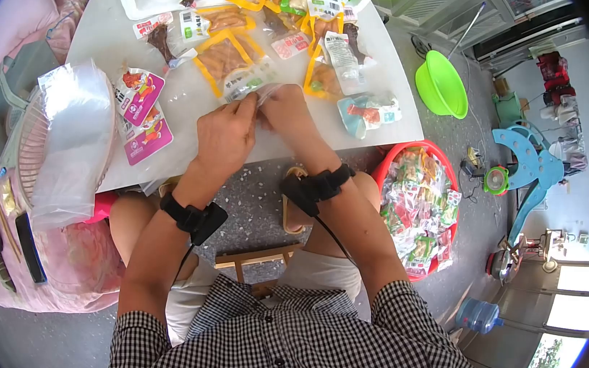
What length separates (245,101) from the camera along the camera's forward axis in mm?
266

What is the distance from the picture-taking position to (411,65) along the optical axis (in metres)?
1.18

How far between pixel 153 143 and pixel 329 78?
0.32 metres

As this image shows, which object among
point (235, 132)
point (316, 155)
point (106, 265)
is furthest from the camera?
point (106, 265)

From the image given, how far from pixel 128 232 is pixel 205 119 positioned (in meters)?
0.21

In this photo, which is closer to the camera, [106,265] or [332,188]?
[332,188]

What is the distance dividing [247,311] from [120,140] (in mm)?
382

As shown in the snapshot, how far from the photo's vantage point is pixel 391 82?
45.3 cm

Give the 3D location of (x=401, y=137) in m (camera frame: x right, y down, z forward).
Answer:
(0.241, -0.103, 0.446)

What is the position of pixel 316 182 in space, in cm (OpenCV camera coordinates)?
(3.0, -0.3, 29.5)

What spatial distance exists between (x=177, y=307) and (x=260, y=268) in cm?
50.6

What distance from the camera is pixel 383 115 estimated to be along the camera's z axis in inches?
16.47

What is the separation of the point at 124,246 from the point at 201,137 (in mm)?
225

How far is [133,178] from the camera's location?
0.27 metres

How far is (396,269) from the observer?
0.29 m

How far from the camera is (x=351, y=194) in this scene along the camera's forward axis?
0.29m

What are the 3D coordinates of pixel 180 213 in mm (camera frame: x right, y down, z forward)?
(-147, 39, 258)

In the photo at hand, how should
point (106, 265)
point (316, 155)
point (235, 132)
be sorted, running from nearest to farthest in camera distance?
point (235, 132) < point (316, 155) < point (106, 265)

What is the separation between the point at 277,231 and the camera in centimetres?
82.4

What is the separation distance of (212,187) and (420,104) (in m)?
1.35

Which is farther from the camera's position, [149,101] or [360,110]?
[360,110]

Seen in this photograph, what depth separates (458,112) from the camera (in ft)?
3.66

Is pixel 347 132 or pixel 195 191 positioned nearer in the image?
pixel 195 191
